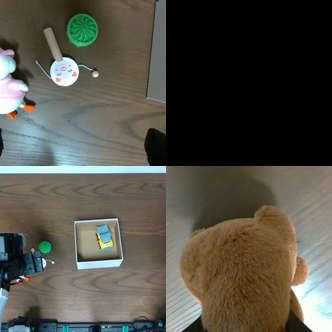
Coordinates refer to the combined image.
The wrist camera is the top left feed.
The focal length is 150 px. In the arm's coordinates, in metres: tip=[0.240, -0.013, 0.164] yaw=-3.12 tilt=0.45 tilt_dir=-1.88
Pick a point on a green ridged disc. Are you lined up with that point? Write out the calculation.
Green ridged disc: at (82, 29)
Where the gripper would land: (55, 98)
Gap right in the picture ≈ 0.040 m
Gap up in the picture ≈ 0.115 m
Picture right, in the arm's axes = (cos(yaw), sin(yaw)) = (cos(-3.12), sin(-3.12)) = (-1.000, -0.022)
Picture up, in the arm's axes = (-sin(yaw), cos(yaw)) = (0.022, -1.000)
Move = gap right * picture right + gap up * picture up = 0.040 * (-1.000, -0.022) + 0.115 * (0.022, -1.000) = (-0.037, -0.116) m
Goal = tip + move = (0.240, -0.013) + (-0.037, -0.116) = (0.203, -0.129) m
Length of the move = sqrt((-0.037)^2 + (-0.116)^2) = 0.122 m
Lined up (within 0.02 m)? 0.122 >= 0.02, so no
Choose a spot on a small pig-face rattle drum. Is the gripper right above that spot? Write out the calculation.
Small pig-face rattle drum: at (65, 71)
Where the gripper would land: (55, 98)
Gap right in the picture ≈ 0.015 m
Gap up in the picture ≈ 0.049 m
Picture right, in the arm's axes = (cos(yaw), sin(yaw)) = (cos(-3.12), sin(-3.12)) = (-1.000, -0.022)
Picture up, in the arm's axes = (-sin(yaw), cos(yaw)) = (0.022, -1.000)
Move = gap right * picture right + gap up * picture up = 0.015 * (-1.000, -0.022) + 0.049 * (0.022, -1.000) = (-0.014, -0.049) m
Goal = tip + move = (0.240, -0.013) + (-0.014, -0.049) = (0.226, -0.062) m
Length of the move = sqrt((-0.014)^2 + (-0.049)^2) = 0.051 m
Lined up (within 0.02 m)? 0.051 >= 0.02, so no
